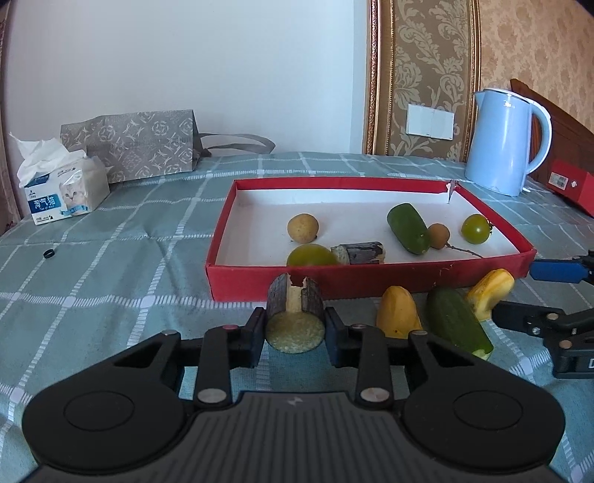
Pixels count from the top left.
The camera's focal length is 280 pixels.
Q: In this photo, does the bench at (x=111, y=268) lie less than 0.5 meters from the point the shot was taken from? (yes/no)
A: Yes
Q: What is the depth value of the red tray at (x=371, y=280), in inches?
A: 7.6 inches
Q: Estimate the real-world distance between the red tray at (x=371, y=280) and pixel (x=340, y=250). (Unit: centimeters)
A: 3.1 centimeters
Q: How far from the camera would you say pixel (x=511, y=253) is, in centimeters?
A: 24.4 centimeters
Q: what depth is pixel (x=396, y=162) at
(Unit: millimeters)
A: 606 millimeters
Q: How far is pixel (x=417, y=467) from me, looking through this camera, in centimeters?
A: 3.6 centimeters
